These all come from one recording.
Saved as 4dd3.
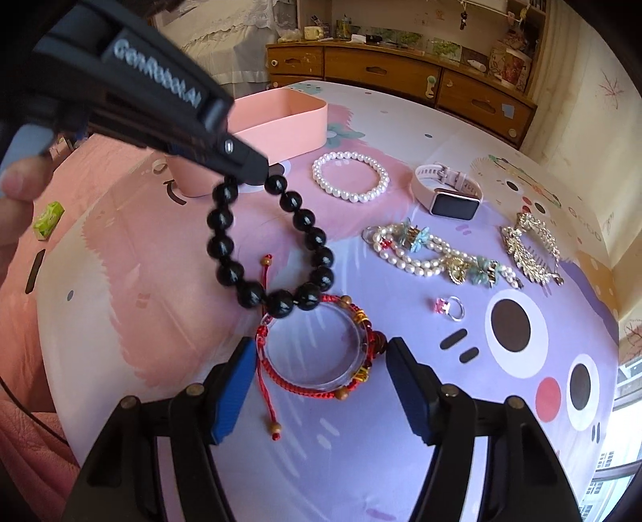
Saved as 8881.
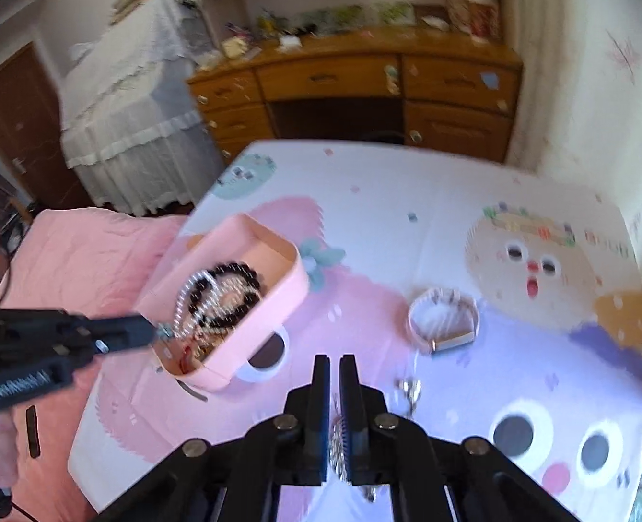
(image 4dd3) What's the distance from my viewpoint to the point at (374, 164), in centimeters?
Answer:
The camera depth at the point at (374, 164) is 21.4 cm.
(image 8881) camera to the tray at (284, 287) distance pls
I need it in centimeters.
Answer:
In camera coordinates, the tray at (284, 287) has a depth of 26.6 cm.
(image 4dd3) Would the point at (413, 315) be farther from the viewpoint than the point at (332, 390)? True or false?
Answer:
true
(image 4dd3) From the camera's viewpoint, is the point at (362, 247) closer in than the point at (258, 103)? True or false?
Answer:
true
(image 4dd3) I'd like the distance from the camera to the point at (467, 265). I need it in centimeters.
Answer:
The picture puts the point at (467, 265) at a depth of 15.2 cm.
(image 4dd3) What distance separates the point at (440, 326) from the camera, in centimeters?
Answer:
The distance from the camera to the point at (440, 326) is 13.5 cm.
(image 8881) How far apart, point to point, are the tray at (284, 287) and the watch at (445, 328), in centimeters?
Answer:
The direct distance between the tray at (284, 287) and the watch at (445, 328) works out to 15.3 cm.
